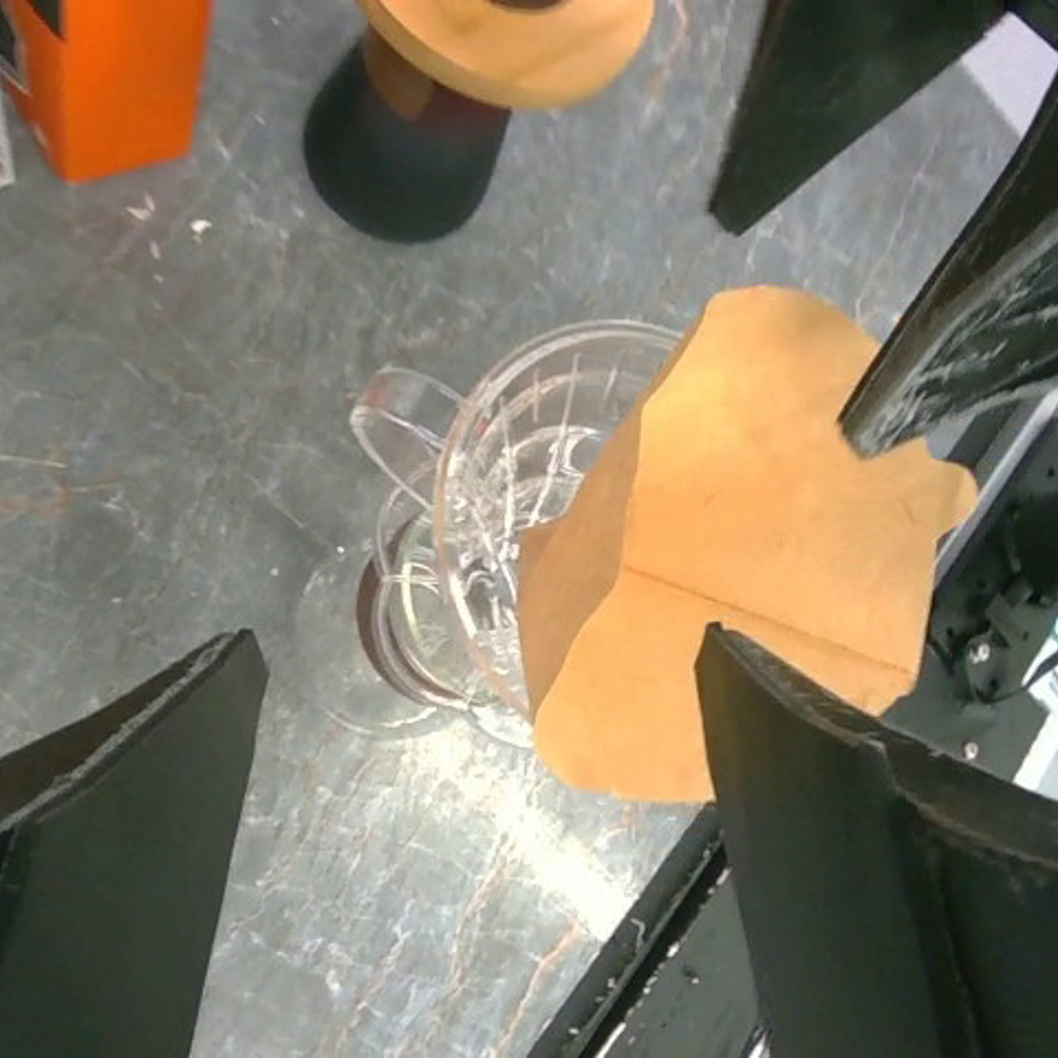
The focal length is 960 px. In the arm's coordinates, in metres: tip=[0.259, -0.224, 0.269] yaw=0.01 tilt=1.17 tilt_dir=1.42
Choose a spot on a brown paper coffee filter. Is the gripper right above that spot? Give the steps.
Brown paper coffee filter: at (737, 527)
Where the gripper would land: (258, 732)
Gap right in the picture ≈ 0.057 m
Gap up in the picture ≈ 0.027 m
Picture right, in the arm's axes = (cos(yaw), sin(yaw)) = (cos(0.01), sin(0.01)) = (1.000, 0.010)
Picture up, in the arm's axes = (-sin(yaw), cos(yaw)) = (-0.010, 1.000)
Move = gap right × picture right + gap up × picture up = 0.057 × (1.000, 0.010) + 0.027 × (-0.010, 1.000) = (0.057, 0.028) m
New position = tip + move = (0.259, -0.224) + (0.057, 0.028) = (0.316, -0.196) m
Length of the move = √(0.057² + 0.028²) = 0.064 m
Lined up (within 0.02 m)? 0.064 ≥ 0.02, so no
